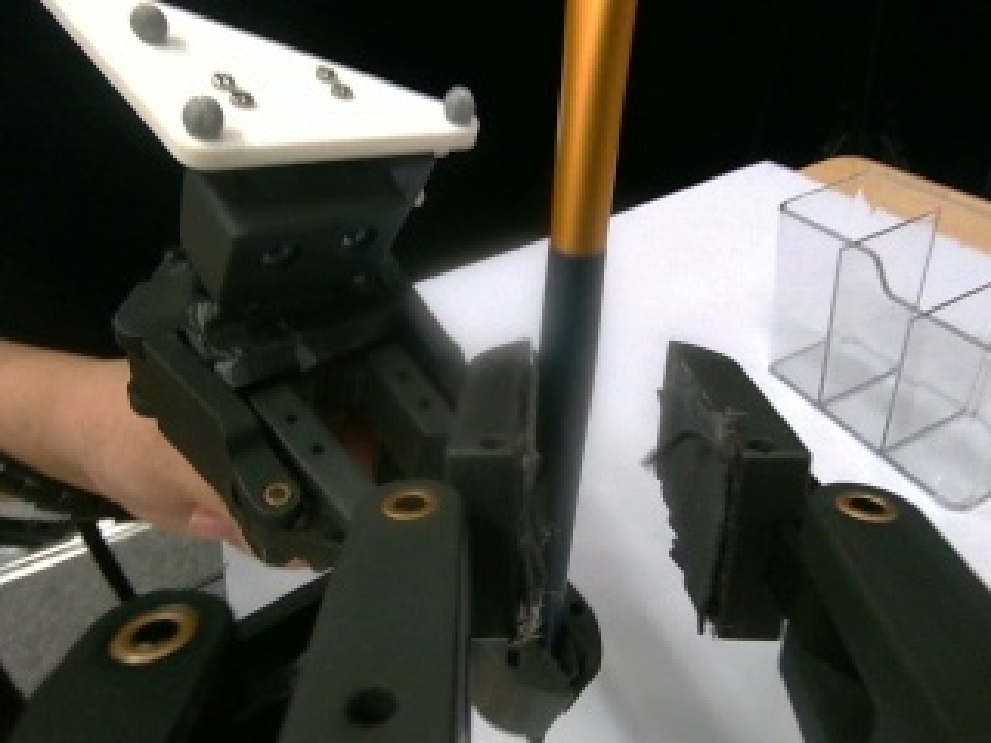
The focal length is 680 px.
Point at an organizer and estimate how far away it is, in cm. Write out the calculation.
Position in the image: (949, 308)
Endpoints: (864, 442), (977, 204)
Span in pixels = sqrt((977 - 864)^2 + (442 - 204)^2) = 263 px
Physical span ≈ 11.8 cm
Depth = focal length * physical span / span in pixels = 680 * 11.8 / 263 = 30.5 cm
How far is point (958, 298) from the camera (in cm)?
28.4
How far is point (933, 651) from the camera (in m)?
0.05
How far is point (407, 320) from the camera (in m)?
0.18
